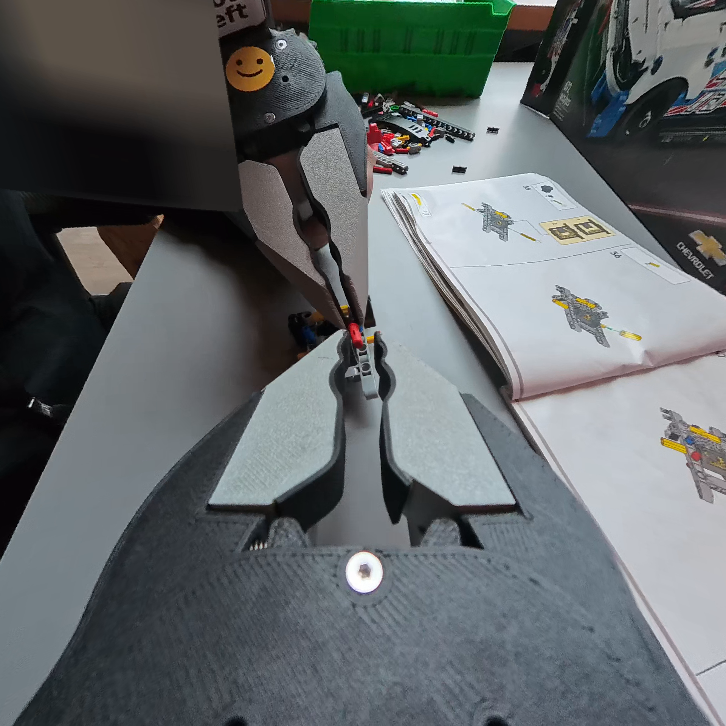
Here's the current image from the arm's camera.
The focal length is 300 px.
Prompt: I'd like to know the distance between the surface at 576,454 and the surface at 621,257.
(1) 8 in (2) 14 in
Response: (1) 8 in

Prompt: I need to know which is nearer the camera, the surface at 621,257 or the surface at 576,454.
(1) the surface at 621,257 (2) the surface at 576,454
Response: (2) the surface at 576,454

Prompt: I need to know if the surface at 505,320 is closer than 10 in to the camera.
(1) No (2) Yes
Response: (2) Yes

Prompt: The surface at 539,399 and the surface at 168,260: which one is nearer to the camera?
(1) the surface at 168,260 (2) the surface at 539,399
Response: (2) the surface at 539,399

Prompt: What depth would a depth sensor at the camera report for the surface at 279,84?
(1) 6 in (2) 13 in (3) 26 in
Response: (1) 6 in

Prompt: What's the depth to the surface at 618,437?
(1) 12 in (2) 7 in
Response: (2) 7 in

Prompt: Distance between the surface at 279,84 and the surface at 505,320 please
(1) 21 in (2) 8 in (3) 13 in
Response: (2) 8 in

